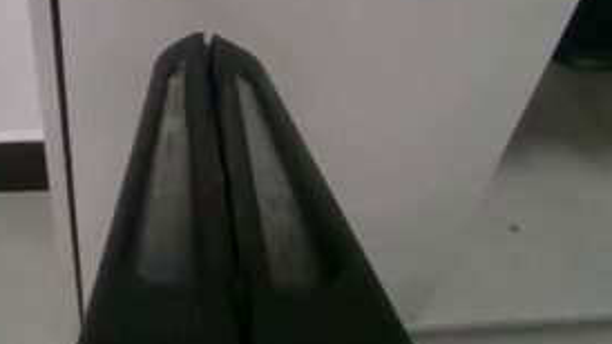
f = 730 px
How much farther than pixel column 333, row 41 is pixel column 606, row 258 from the camera?
=> roughly 35.4 cm
Compute the depth of pixel column 472, row 92 in camera coordinates.
=> roughly 44.4 cm
Identify the one closer to the camera: pixel column 298, row 3 or pixel column 508, row 83.
=> pixel column 298, row 3
Quick sanity check: pixel column 45, row 293 more than 200 cm out from the camera? Yes or no?
=> no
